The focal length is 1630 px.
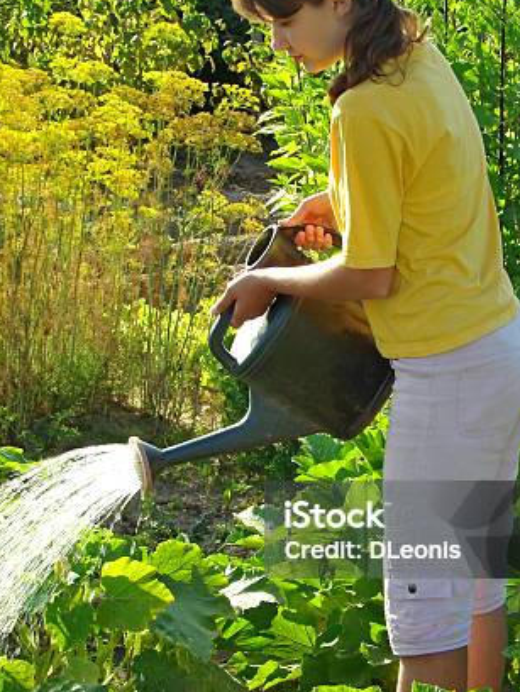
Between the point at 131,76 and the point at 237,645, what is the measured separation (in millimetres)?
3625

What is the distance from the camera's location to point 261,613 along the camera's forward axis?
3.26 meters

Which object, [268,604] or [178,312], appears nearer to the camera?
[268,604]

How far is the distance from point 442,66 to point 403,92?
0.46 feet

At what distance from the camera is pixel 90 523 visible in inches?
114

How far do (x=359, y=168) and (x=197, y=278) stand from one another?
3.06 metres

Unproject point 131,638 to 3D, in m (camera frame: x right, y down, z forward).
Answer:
(-0.23, 0.53, 2.93)

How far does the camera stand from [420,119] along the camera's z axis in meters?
2.44

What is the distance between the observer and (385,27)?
244 cm

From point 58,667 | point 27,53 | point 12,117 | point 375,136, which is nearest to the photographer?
point 375,136

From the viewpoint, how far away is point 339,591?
10.5 ft

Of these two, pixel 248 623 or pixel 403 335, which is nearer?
pixel 403 335

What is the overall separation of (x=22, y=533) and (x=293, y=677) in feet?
2.18

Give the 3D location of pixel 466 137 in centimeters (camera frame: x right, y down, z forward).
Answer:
(32, -32, 252)

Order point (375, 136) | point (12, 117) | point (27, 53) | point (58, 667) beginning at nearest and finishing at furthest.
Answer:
point (375, 136) < point (58, 667) < point (12, 117) < point (27, 53)

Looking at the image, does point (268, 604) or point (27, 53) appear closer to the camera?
point (268, 604)

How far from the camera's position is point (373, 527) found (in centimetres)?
317

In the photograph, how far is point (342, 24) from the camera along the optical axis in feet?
8.17

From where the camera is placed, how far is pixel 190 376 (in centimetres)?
516

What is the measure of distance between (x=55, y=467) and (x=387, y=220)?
98cm

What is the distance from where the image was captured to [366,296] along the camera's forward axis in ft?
8.23

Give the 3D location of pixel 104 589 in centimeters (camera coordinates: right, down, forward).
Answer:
(-26, 41, 271)

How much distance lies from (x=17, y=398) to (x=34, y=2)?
99.5 inches
